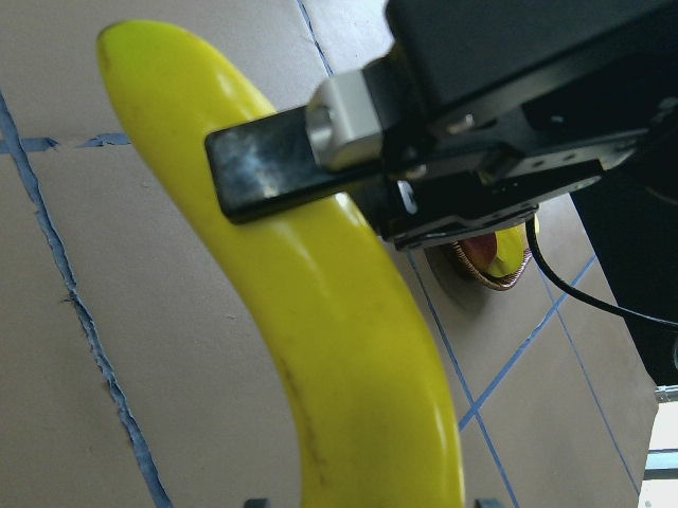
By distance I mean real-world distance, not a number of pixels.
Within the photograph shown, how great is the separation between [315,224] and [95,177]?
298 millimetres

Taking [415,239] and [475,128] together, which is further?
[415,239]

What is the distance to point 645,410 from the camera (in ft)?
3.70

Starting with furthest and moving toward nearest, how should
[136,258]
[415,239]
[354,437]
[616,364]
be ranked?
1. [616,364]
2. [136,258]
3. [415,239]
4. [354,437]

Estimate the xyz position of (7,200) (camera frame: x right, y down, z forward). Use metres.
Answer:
(-0.213, -0.036, 0.315)

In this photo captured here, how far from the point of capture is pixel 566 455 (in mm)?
763

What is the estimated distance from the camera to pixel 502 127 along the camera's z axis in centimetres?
11.4

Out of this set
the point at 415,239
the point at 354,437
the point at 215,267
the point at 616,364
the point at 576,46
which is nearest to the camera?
the point at 576,46

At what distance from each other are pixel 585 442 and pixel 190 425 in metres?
0.73

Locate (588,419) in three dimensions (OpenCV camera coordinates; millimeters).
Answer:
(442, 290, 873)

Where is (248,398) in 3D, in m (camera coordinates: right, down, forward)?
(-0.073, 0.114, 0.396)

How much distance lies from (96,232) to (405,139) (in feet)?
1.00

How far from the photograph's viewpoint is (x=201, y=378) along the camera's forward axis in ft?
1.22

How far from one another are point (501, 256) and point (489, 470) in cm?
27.7

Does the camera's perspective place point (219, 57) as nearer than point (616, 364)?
Yes

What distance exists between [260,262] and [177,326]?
272mm

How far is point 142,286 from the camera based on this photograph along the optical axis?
362 millimetres

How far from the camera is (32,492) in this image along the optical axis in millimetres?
276

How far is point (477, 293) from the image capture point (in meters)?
0.72

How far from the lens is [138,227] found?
1.229 feet

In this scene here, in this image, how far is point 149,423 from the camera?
1.096ft

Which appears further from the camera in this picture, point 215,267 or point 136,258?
point 215,267

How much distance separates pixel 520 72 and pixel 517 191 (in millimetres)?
77
